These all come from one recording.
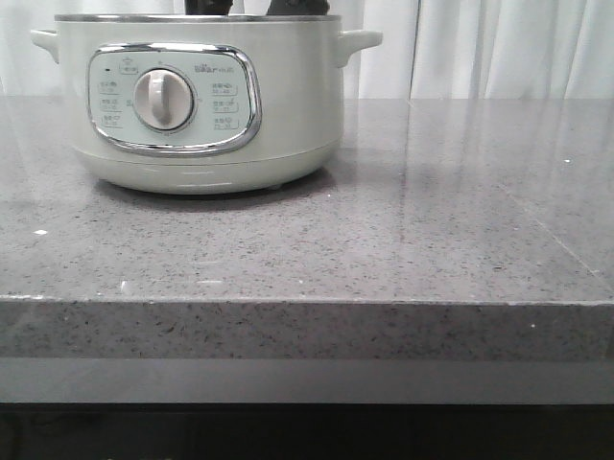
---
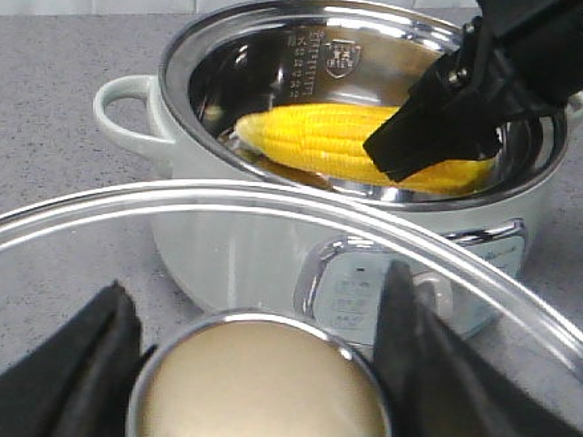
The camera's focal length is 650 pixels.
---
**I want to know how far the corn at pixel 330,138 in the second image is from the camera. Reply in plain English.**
The camera's distance to the corn at pixel 330,138 in the second image comes out to 42.4 centimeters.

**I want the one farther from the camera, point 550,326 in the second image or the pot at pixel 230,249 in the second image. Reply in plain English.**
Of point 550,326 in the second image and the pot at pixel 230,249 in the second image, the one sitting further away is the pot at pixel 230,249 in the second image.

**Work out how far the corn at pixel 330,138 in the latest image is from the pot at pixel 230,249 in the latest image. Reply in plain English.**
The corn at pixel 330,138 in the latest image and the pot at pixel 230,249 in the latest image sit about 13.6 centimeters from each other.

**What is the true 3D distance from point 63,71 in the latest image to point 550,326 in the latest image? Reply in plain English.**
As the crow flies, point 63,71 in the latest image to point 550,326 in the latest image is 54.5 centimeters.

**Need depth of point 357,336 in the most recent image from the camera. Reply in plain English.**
The camera depth at point 357,336 in the most recent image is 29.7 centimeters.

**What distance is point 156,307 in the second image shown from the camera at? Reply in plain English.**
In camera coordinates, point 156,307 in the second image shown has a depth of 40.2 centimeters.

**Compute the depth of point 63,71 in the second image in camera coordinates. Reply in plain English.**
Along the camera's viewing axis, point 63,71 in the second image is 60.9 centimeters out.

